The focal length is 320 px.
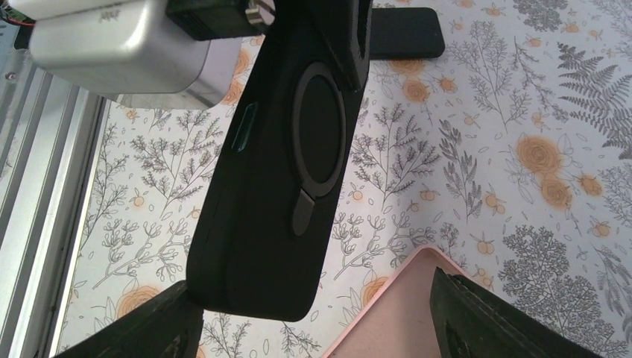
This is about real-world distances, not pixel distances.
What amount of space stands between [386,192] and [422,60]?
16.7cm

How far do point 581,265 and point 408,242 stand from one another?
0.161 metres

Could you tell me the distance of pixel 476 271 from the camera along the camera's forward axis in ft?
0.932

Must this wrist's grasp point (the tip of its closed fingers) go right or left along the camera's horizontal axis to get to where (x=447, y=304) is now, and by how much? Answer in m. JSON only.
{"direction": "right", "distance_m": 0.036}

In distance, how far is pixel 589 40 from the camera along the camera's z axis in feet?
1.264

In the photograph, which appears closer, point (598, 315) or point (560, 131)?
point (598, 315)

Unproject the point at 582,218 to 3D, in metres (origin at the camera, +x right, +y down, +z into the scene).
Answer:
(0.256, 0.036, 0.306)

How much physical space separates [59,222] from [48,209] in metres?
0.017

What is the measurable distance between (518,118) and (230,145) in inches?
13.72

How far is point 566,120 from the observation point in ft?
1.129

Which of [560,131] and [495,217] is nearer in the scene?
[495,217]

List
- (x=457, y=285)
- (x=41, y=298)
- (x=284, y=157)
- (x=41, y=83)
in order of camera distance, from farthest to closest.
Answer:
(x=41, y=83) > (x=41, y=298) > (x=284, y=157) > (x=457, y=285)

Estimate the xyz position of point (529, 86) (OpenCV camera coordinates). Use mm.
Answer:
(240, -108, 358)

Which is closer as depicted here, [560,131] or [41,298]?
[41,298]

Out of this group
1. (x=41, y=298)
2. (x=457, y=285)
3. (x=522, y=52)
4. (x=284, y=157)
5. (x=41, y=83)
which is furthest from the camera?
(x=522, y=52)

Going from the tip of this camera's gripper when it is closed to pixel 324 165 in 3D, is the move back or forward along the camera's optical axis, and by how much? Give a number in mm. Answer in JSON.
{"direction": "forward", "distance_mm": 46}

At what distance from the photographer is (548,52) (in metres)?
0.377

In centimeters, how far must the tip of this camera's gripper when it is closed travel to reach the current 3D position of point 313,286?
5.0

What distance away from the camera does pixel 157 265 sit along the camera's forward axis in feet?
0.904

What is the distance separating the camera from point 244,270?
97mm

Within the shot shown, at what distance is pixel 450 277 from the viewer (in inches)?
3.68

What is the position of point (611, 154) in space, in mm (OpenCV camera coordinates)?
(308, -29, 332)

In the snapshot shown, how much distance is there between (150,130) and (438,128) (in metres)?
0.295

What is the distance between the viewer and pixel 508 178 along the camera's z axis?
317mm

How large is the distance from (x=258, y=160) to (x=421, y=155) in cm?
25.5

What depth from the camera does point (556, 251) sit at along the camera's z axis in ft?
0.963

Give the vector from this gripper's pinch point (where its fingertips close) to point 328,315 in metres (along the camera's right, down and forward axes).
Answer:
(0.007, 0.078, 0.172)
